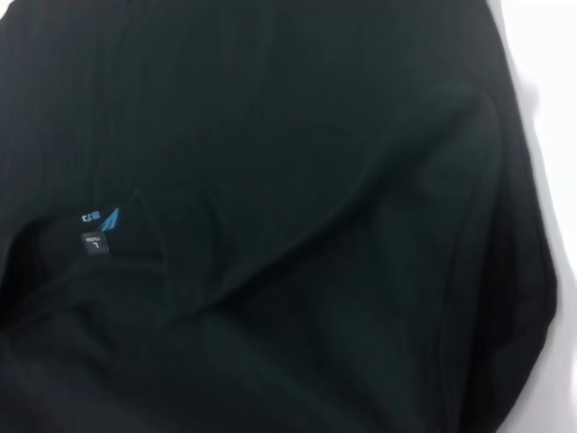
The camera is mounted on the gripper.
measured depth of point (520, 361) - 19.9 cm
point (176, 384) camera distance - 28.3 cm
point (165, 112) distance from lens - 36.1 cm
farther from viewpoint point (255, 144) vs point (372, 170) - Point (255, 144)
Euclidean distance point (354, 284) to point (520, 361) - 7.3 cm
